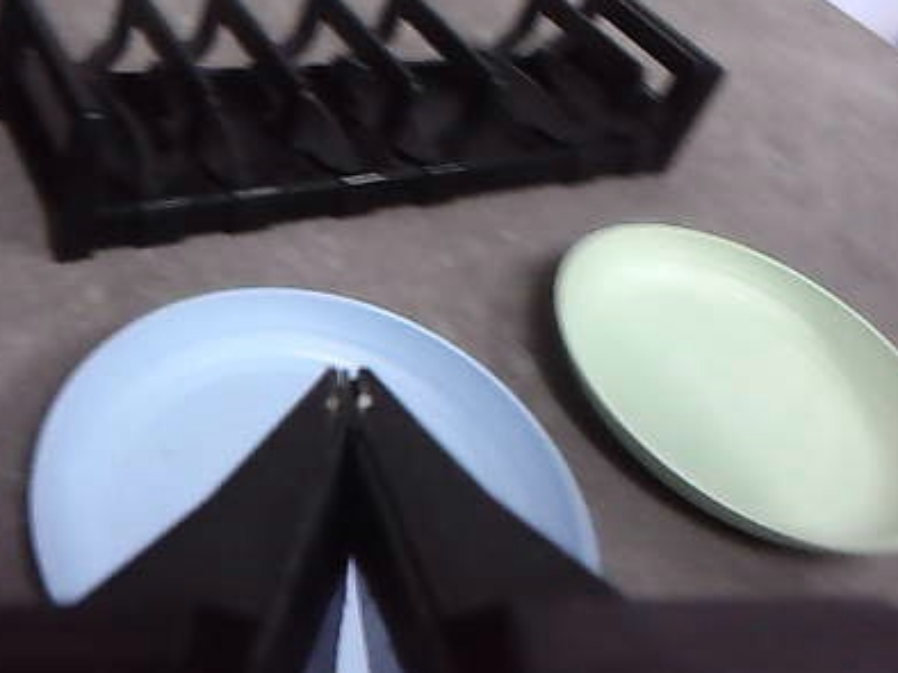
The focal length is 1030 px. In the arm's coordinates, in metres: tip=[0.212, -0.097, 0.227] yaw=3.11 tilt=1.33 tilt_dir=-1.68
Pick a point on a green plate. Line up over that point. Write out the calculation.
Green plate: pixel (753, 377)
Spot straight below the gripper: below the picture
Error right in the picture ~ 0.271 m
Error up in the picture ~ 0.282 m
Picture right, in the arm's axes = (cos(yaw), sin(yaw)) = (cos(3.11), sin(3.11)) = (-1.000, 0.032)
Picture up, in the arm's axes = (-sin(yaw), cos(yaw)) = (-0.032, -1.000)
Move = error right * picture right + error up * picture up = 0.271 * (-1.000, 0.032) + 0.282 * (-0.032, -1.000) = (-0.280, -0.273) m
New position = tip + move = (0.212, -0.097) + (-0.280, -0.273) = (-0.068, -0.370) m
Length of the move = sqrt((-0.280)**2 + (-0.273)**2) = 0.391 m
Lined up before moving (within 0.02 m)? 0.391 >= 0.02, so no
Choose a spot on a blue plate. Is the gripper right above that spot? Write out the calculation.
Blue plate: pixel (197, 402)
Spot straight below the gripper: below the picture
Error right in the picture ~ -0.002 m
Error up in the picture ~ 0.192 m
Picture right, in the arm's axes = (cos(yaw), sin(yaw)) = (cos(3.11), sin(3.11)) = (-1.000, 0.032)
Picture up, in the arm's axes = (-sin(yaw), cos(yaw)) = (-0.032, -1.000)
Move = error right * picture right + error up * picture up = -0.002 * (-1.000, 0.032) + 0.192 * (-0.032, -1.000) = (-0.004, -0.192) m
New position = tip + move = (0.212, -0.097) + (-0.004, -0.192) = (0.208, -0.289) m
Length of the move = sqrt((-0.004)**2 + (-0.192)**2) = 0.192 m
Lined up (within 0.02 m)? 0.192 >= 0.02, so no
